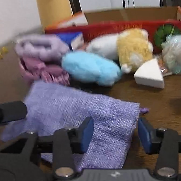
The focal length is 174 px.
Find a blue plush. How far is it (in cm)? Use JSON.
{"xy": [90, 68], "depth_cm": 22.7}
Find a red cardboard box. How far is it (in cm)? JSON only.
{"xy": [134, 24], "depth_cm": 32.1}
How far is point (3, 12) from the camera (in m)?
0.671
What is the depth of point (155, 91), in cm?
23.1
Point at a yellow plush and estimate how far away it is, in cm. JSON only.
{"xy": [134, 47], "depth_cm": 25.5}
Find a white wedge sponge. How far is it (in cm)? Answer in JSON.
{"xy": [150, 74], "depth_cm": 23.2}
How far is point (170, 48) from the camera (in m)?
0.255
